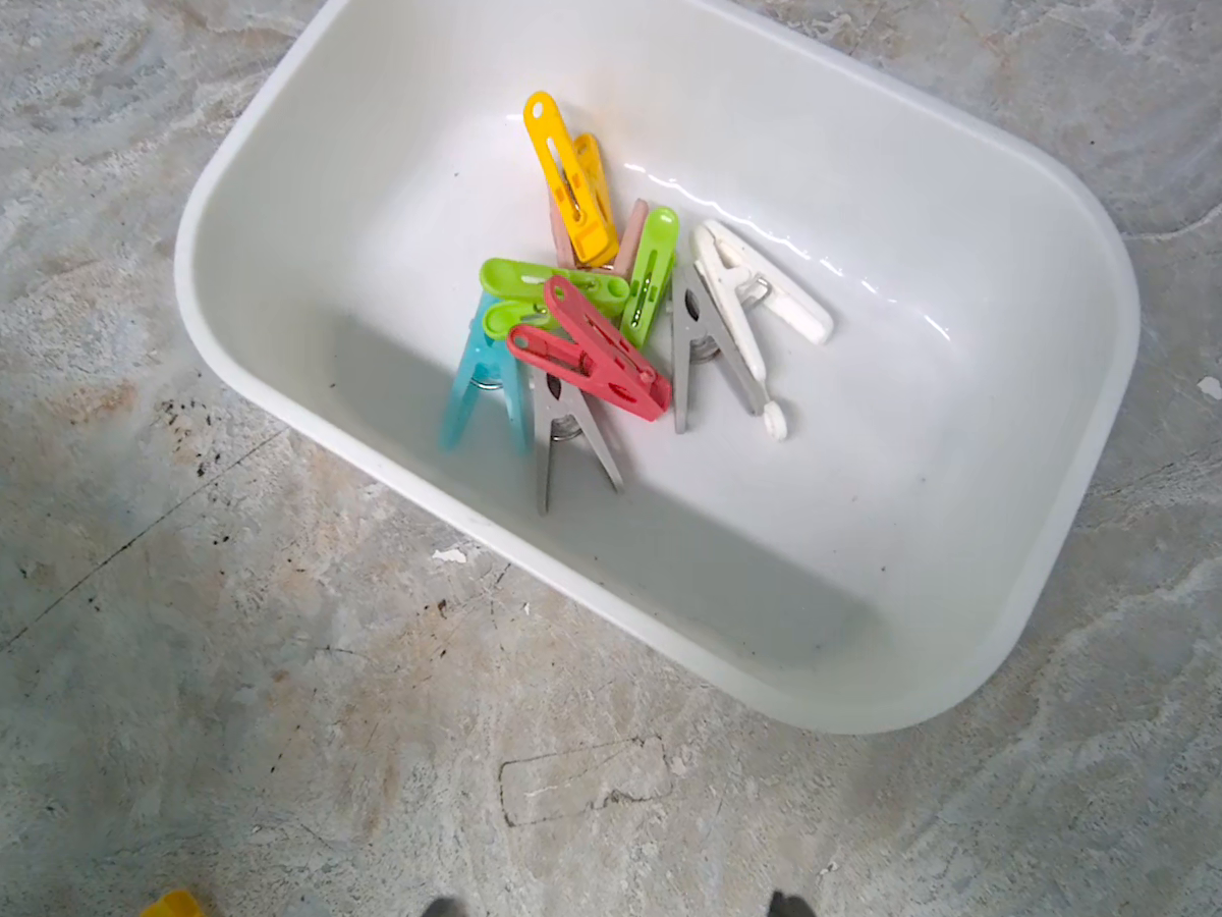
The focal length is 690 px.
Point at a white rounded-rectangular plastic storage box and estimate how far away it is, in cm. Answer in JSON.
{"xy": [826, 536], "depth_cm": 23.5}
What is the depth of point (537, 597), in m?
0.233
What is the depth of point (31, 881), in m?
0.215
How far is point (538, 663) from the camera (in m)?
0.228
